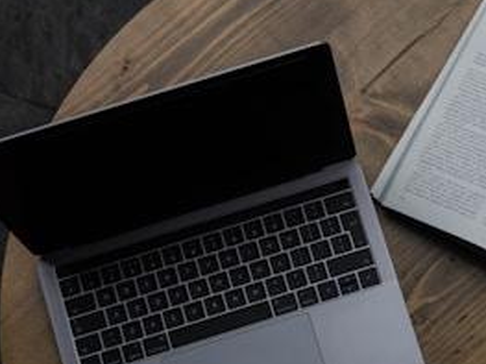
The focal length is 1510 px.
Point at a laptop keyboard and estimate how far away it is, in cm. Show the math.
Pixel: (217, 276)
Edge pixels: (72, 324), (361, 231)
Span in pixels = √((361 - 72)² + (324 - 231)²) = 304 px
Real span ≈ 26.2 cm
Distance = focal length · real span / span in pixels = 1510 · 26.2 / 304 = 130.1 cm
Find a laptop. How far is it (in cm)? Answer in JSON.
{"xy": [204, 259], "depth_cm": 130.8}
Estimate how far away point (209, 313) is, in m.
1.30
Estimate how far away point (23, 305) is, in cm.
131.4
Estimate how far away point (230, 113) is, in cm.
118.4
